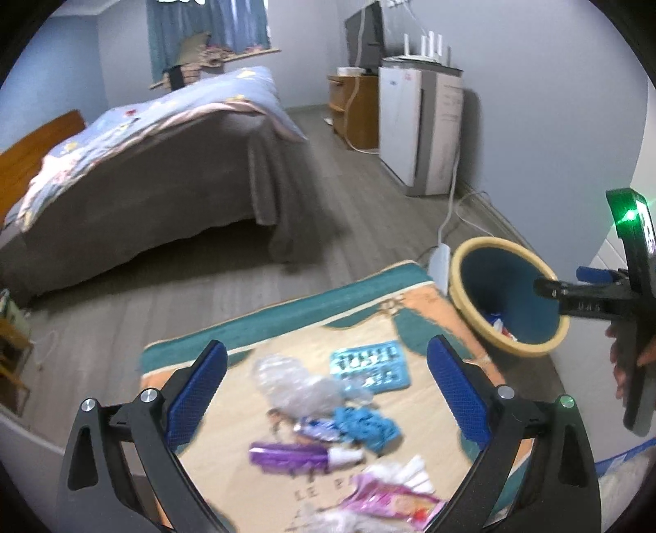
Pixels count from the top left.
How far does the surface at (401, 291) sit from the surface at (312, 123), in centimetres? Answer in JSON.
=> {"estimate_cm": 224.5}
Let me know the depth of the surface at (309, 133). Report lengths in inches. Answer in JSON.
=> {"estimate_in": 71.3}
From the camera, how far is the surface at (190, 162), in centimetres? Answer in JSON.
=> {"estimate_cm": 57.4}
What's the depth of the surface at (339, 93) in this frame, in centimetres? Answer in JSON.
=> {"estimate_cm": 130.1}
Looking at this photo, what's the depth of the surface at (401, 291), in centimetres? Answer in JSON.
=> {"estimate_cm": 38.2}
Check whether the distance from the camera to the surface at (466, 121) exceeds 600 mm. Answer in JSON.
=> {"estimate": true}
